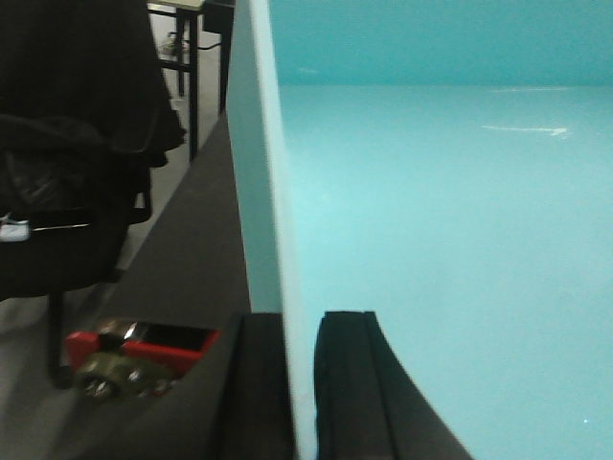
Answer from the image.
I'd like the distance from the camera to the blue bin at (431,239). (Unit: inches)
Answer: 8.6 in.
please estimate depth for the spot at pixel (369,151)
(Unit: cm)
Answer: 23.1 cm.
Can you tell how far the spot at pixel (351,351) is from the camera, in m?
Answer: 0.089 m.
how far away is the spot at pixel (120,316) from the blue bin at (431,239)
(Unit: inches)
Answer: 18.1 in.
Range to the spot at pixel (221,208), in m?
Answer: 0.798 m.
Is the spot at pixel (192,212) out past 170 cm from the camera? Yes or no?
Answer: No.
